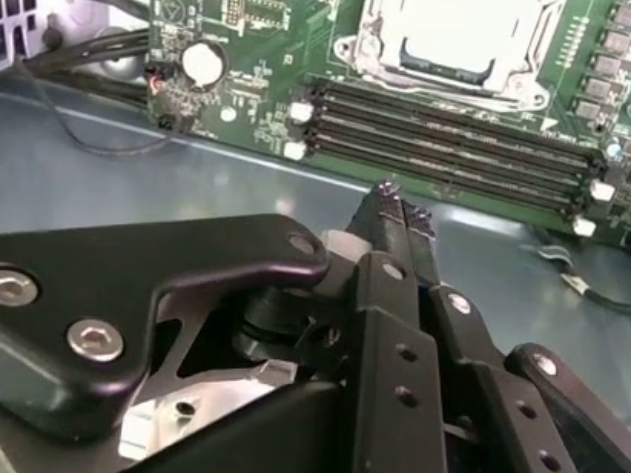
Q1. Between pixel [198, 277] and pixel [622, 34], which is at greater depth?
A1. Pixel [622, 34]

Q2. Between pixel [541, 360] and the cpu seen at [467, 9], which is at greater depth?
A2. The cpu seen at [467, 9]

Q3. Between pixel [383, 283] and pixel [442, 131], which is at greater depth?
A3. Pixel [442, 131]

